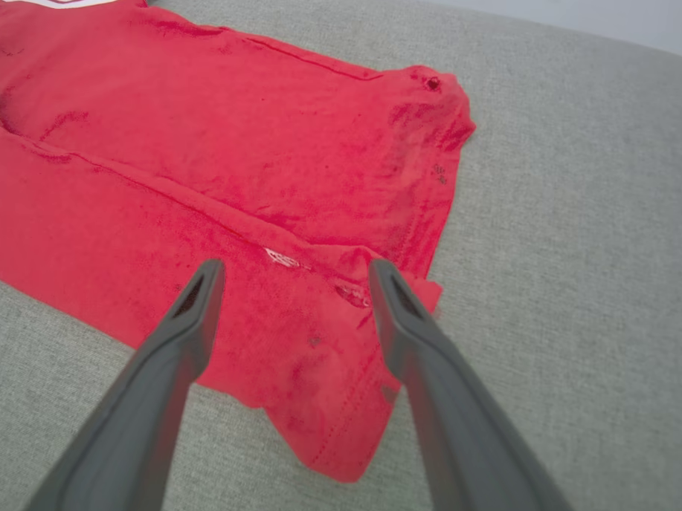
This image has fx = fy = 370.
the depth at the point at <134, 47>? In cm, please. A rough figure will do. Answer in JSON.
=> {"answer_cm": 26}
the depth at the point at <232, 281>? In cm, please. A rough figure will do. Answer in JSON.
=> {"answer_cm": 18}
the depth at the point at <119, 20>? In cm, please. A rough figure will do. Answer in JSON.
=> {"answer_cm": 27}
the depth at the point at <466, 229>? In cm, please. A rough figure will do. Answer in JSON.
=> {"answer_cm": 21}
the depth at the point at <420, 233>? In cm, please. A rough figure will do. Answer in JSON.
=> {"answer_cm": 20}
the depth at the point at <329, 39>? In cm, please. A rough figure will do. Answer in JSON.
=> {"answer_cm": 28}
